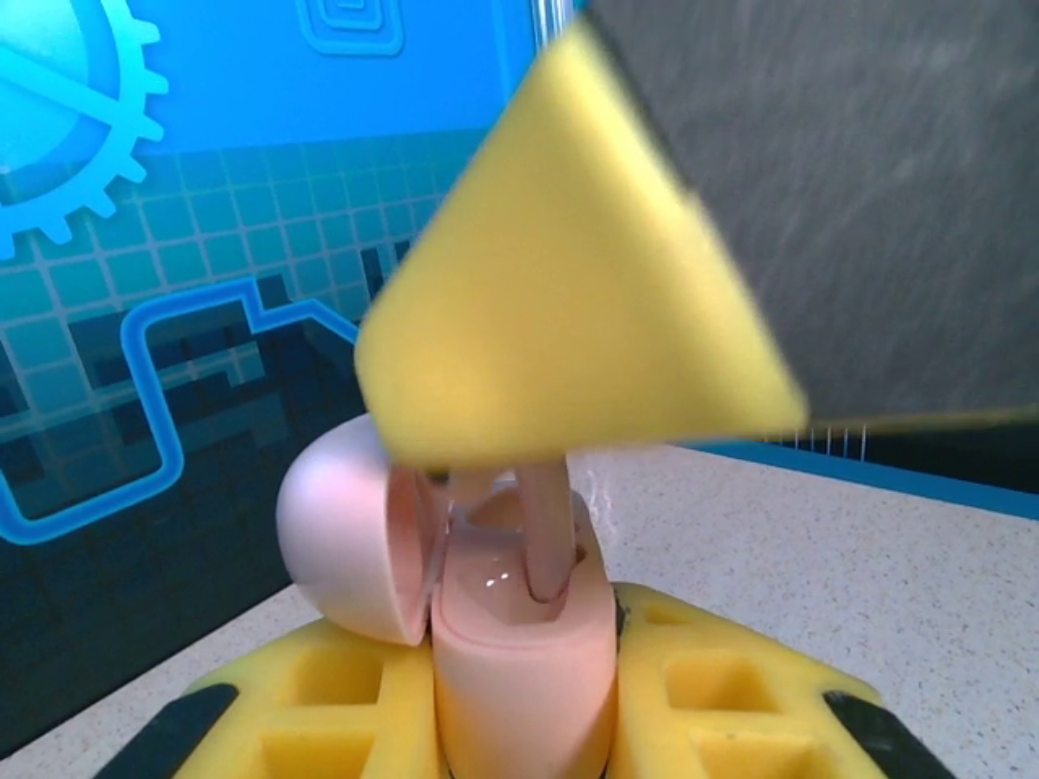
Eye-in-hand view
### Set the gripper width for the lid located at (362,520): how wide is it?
21 mm

